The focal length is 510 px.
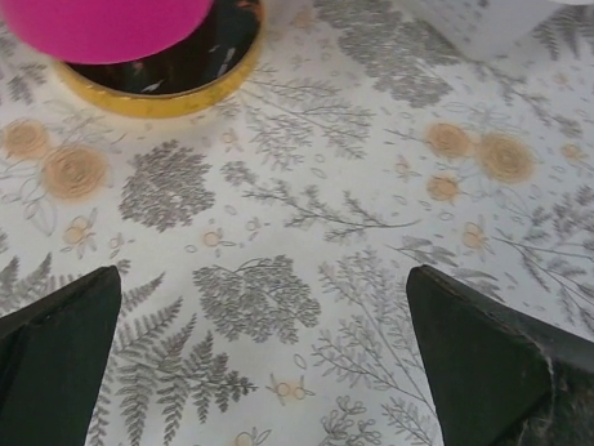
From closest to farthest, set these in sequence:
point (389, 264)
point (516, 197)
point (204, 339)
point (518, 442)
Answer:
point (518, 442) → point (204, 339) → point (389, 264) → point (516, 197)

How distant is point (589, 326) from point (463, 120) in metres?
0.156

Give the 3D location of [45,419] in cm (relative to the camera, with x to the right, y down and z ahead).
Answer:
(-5.0, 3.9, 9.8)

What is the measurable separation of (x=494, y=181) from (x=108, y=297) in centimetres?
28.5

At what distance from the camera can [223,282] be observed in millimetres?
293

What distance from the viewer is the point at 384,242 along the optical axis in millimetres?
318

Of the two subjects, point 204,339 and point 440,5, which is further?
point 440,5

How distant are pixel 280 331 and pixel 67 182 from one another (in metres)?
0.159

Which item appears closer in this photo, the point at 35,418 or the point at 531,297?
the point at 35,418

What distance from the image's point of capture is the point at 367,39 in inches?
15.08

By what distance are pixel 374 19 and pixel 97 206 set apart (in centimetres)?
25.2

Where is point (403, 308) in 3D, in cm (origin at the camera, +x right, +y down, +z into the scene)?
(6.3, 5.1, 30.3)

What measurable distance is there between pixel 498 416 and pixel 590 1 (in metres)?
0.271

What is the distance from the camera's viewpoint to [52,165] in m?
0.305

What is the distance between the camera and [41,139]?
31.1cm

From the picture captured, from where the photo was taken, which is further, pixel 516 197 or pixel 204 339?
pixel 516 197

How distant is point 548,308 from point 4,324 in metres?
0.307

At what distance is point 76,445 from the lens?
0.377 feet

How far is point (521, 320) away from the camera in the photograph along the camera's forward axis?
10.4 centimetres

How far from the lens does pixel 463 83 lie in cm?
37.9

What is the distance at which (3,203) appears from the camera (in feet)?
0.956

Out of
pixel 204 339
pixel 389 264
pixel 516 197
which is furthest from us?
pixel 516 197

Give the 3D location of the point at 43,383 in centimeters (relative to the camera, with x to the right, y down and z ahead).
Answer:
(-5.0, 3.2, 9.7)
